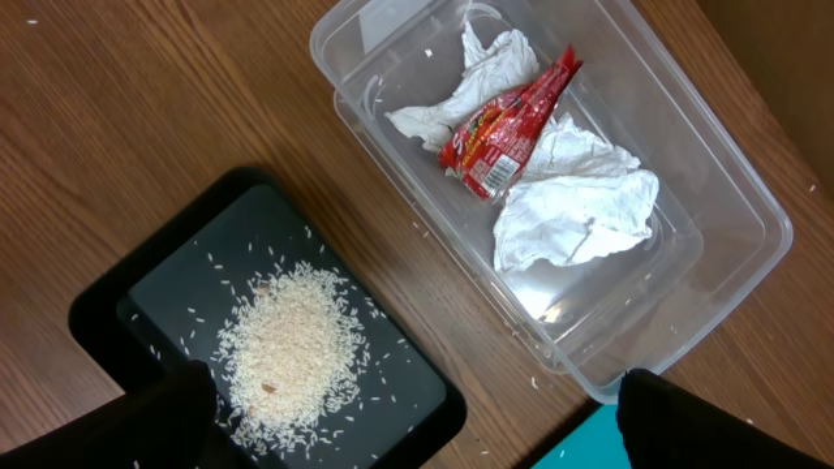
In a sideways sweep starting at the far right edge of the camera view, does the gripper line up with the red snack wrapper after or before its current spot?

Before.

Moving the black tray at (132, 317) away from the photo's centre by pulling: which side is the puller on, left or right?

Left.

